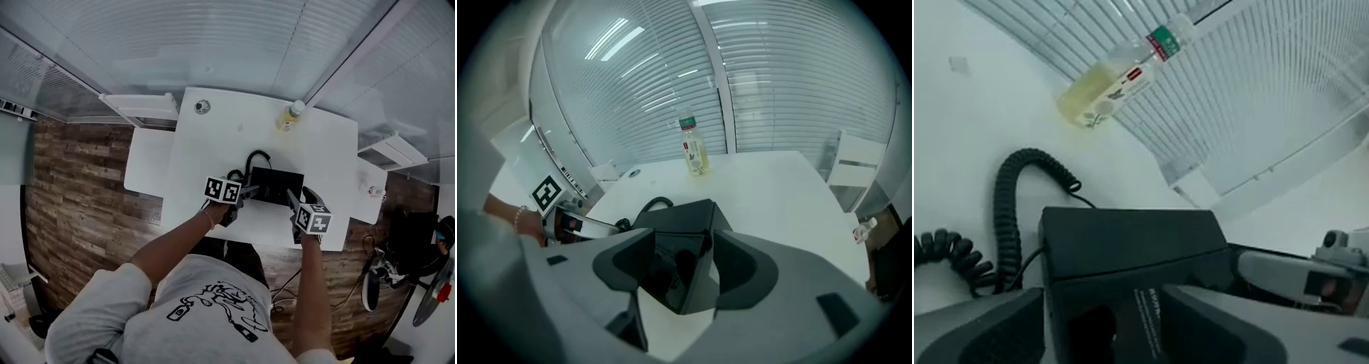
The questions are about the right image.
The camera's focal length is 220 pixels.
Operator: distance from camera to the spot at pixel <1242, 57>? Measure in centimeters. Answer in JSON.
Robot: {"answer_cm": 51.4}
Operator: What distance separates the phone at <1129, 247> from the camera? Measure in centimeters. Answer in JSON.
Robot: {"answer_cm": 15.3}
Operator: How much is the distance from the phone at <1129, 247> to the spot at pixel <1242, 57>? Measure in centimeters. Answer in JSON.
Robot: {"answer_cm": 58.5}
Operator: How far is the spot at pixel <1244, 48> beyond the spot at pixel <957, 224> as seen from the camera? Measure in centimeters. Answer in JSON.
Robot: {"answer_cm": 39.7}
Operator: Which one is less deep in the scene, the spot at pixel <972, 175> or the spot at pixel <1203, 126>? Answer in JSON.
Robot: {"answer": "spot at pixel <972, 175>"}
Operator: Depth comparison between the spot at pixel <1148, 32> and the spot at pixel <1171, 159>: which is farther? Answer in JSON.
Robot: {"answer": "spot at pixel <1171, 159>"}
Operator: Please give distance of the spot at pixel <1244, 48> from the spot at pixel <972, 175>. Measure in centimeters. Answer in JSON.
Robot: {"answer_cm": 62.3}
